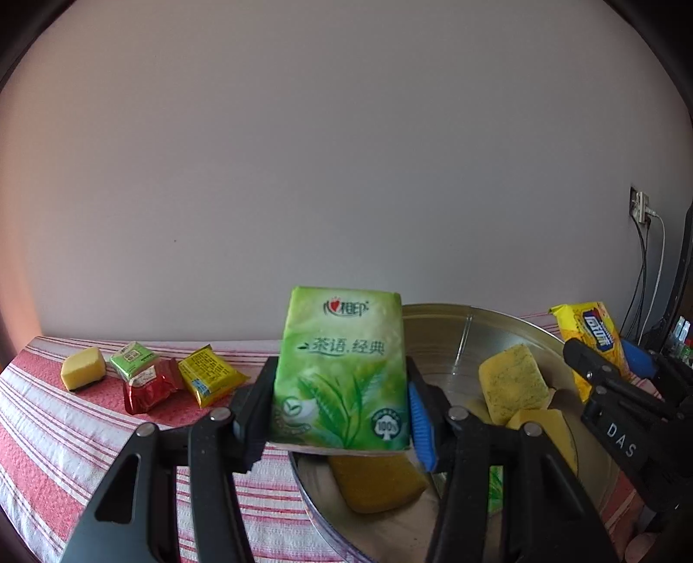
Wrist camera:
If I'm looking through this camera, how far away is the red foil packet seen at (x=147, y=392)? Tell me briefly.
7.7 in, roughly.
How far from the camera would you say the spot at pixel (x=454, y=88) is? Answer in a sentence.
It's 8.8 in away.
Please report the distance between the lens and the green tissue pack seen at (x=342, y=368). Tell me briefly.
Looks like 3.9 in.
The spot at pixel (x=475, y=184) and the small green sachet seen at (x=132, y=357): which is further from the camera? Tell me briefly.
Looks like the spot at pixel (x=475, y=184).
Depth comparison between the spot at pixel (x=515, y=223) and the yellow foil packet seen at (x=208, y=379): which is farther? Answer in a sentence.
That's the spot at pixel (x=515, y=223).
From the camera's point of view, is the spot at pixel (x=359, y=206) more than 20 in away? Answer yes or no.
No.
